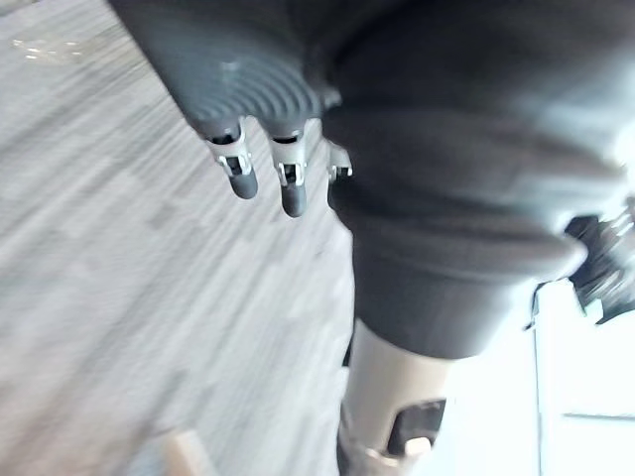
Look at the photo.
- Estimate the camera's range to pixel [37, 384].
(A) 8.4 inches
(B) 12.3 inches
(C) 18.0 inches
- (C)
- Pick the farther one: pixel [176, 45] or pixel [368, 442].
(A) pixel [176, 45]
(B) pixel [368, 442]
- (B)
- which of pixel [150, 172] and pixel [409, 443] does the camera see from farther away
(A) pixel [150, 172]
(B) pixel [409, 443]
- (A)
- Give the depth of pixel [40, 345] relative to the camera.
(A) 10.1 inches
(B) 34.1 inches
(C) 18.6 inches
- (C)
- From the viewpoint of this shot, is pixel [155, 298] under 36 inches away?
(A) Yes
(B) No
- (A)
